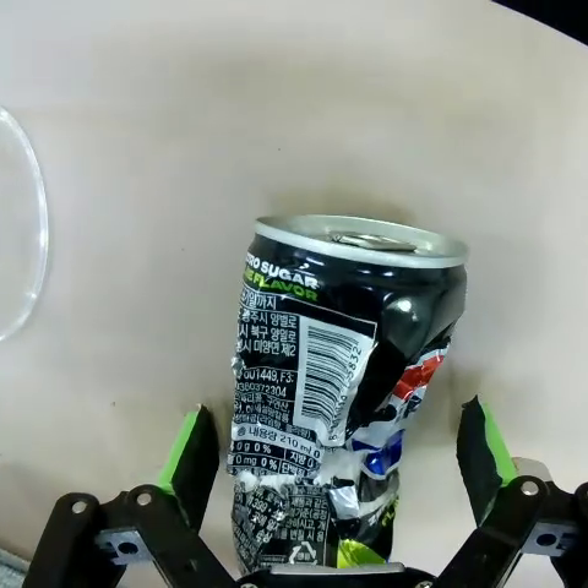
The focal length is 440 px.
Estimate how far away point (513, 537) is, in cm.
7.7
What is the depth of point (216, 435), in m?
0.143
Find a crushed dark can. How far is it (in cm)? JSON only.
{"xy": [350, 309], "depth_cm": 9.4}
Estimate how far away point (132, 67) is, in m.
0.114
